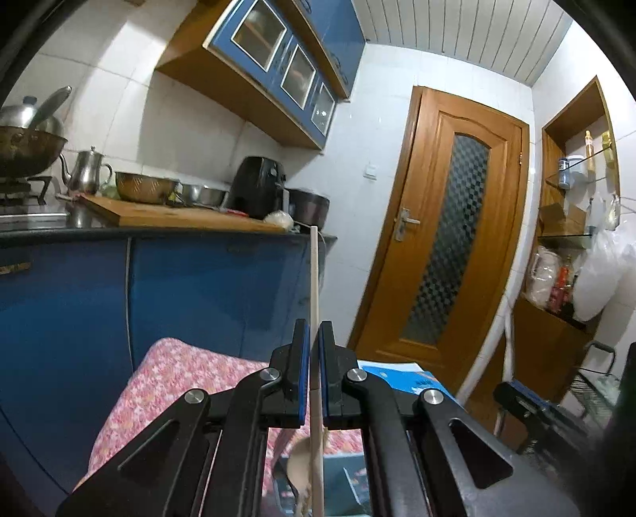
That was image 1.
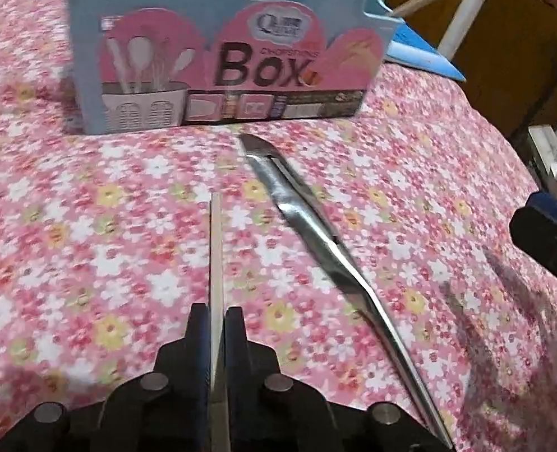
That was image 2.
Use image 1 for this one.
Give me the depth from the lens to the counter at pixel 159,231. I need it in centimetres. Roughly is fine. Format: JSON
{"answer_cm": 39}
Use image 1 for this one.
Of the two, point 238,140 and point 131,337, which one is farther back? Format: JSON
{"answer": "point 238,140"}
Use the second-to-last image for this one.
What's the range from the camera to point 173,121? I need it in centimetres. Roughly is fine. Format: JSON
{"answer_cm": 75}
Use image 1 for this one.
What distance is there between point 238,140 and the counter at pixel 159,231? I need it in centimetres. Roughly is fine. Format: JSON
{"answer_cm": 98}
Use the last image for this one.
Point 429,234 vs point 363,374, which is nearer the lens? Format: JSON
{"answer": "point 363,374"}
